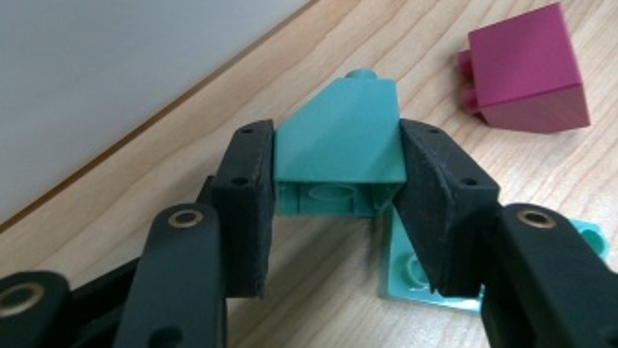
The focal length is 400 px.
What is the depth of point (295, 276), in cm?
11.4
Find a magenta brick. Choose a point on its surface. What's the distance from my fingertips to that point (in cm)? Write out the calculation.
Where the fingertips would meet: pixel (330, 158), depth: about 11.4 cm
Magenta brick: pixel (526, 93), depth: about 12.3 cm
Forward = object depth - fingertip depth = 12.3 - 11.4 = 0.9 cm
Right of the fingertips: about 6.1 cm
Down from the fingertips: about -1.9 cm
Straight-line distance = sqrt(forward^2 + right^2 + down^2) = sqrt(0.9^2 + 6.1^2 + (-1.9)^2) = 6.5 cm
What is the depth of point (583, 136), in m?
0.14
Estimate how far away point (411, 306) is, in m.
0.11
